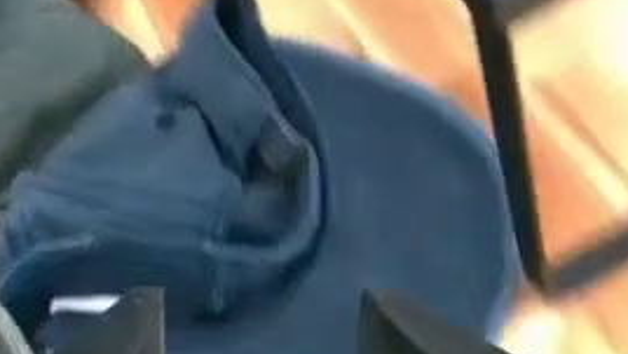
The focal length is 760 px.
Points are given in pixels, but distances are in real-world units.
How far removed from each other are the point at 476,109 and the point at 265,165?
0.09m

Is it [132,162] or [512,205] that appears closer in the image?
[512,205]

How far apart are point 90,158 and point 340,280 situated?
0.12 meters

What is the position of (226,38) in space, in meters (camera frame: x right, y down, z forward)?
(-0.042, -0.064, 0.350)

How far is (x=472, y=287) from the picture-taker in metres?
0.29

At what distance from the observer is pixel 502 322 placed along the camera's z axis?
28.5 cm

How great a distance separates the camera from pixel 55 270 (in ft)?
1.01

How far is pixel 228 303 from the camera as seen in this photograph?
0.30 meters

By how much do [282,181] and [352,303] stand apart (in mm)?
62

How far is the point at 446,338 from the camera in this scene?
0.09m

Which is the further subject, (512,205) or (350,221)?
(350,221)

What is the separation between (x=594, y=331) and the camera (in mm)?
276

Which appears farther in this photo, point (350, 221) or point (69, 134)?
point (69, 134)

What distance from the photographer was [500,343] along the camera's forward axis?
0.28m

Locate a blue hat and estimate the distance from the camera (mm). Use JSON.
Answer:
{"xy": [254, 209], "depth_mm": 320}

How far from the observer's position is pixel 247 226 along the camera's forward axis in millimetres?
315

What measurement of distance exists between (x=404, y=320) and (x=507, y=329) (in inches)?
7.96

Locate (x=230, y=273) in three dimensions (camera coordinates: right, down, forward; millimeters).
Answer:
(-34, 38, 299)
